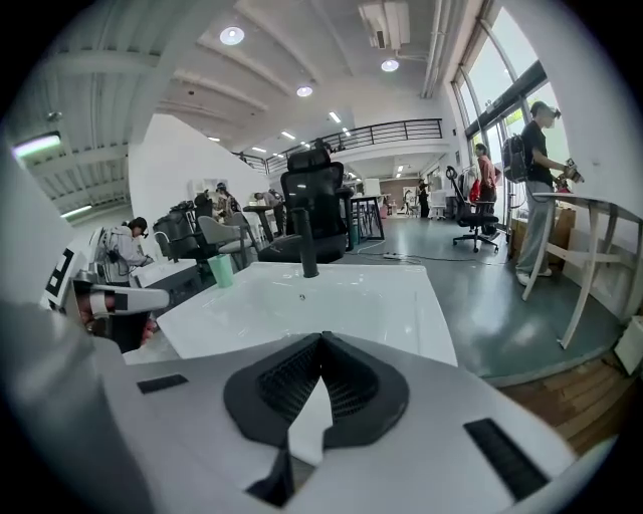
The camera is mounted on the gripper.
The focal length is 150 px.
Is the spot at (380, 130) at less than 700 centimeters from the camera? Yes
Is the gap between the camera and the spot at (381, 233) smaller than 100 centimeters? No
Give a pixel on the basin, and its distance along the optical axis in cm. (300, 302), 31.3 centimeters
